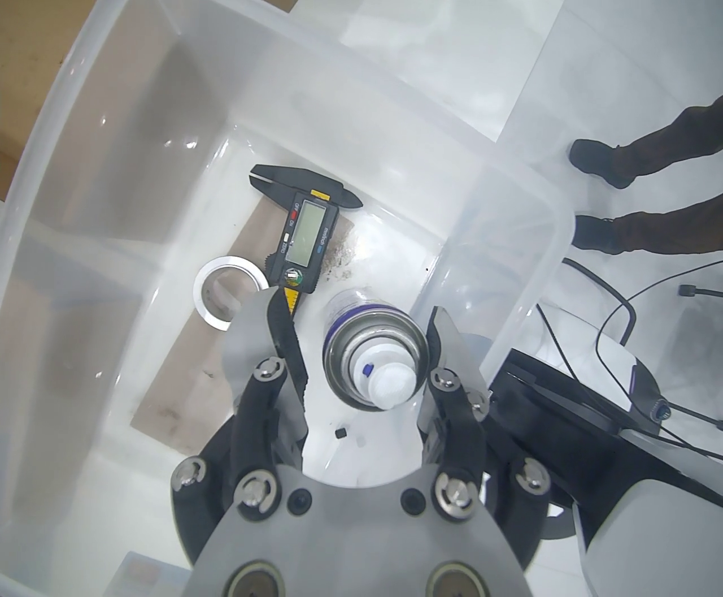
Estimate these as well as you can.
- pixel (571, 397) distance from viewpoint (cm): 65.3
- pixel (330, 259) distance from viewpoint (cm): 19.3
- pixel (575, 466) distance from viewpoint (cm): 54.5
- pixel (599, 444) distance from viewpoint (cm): 52.8
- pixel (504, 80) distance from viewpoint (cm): 18.8
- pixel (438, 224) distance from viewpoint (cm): 19.7
